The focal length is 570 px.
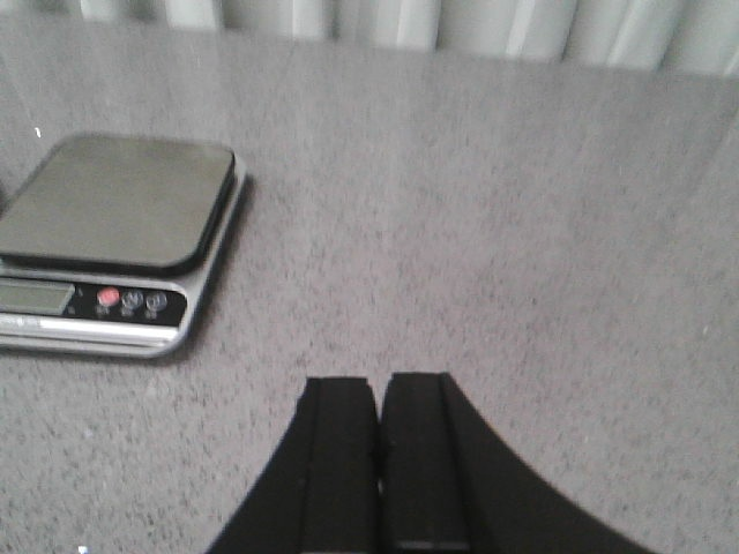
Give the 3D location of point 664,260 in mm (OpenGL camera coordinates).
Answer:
(229, 3, -440)

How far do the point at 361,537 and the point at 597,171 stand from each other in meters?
0.516

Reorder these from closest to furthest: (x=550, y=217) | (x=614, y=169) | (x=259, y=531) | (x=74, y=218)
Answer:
1. (x=259, y=531)
2. (x=74, y=218)
3. (x=550, y=217)
4. (x=614, y=169)

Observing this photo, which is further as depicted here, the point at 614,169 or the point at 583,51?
the point at 583,51

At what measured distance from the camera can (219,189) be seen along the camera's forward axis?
41.1 centimetres

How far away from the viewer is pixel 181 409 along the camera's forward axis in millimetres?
322

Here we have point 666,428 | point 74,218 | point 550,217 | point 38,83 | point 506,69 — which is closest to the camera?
point 666,428

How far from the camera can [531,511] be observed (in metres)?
0.070

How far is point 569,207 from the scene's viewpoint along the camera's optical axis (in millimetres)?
481

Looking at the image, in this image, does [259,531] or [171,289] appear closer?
[259,531]

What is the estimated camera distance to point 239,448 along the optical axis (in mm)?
308

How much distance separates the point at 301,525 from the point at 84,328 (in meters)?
0.306

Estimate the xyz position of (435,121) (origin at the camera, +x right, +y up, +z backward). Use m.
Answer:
(0.070, 0.143, -0.572)

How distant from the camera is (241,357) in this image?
1.148 ft

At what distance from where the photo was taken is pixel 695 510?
0.979ft

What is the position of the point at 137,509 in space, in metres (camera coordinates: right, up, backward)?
(-0.112, -0.121, -0.282)

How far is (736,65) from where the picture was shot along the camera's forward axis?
27.38 inches

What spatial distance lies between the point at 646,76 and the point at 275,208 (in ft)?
1.623

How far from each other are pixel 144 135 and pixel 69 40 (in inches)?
9.16

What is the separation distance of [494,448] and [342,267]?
33.1 centimetres

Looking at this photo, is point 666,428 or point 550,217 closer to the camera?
point 666,428

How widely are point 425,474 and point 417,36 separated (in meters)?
0.685

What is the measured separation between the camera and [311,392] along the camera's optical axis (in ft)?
0.339
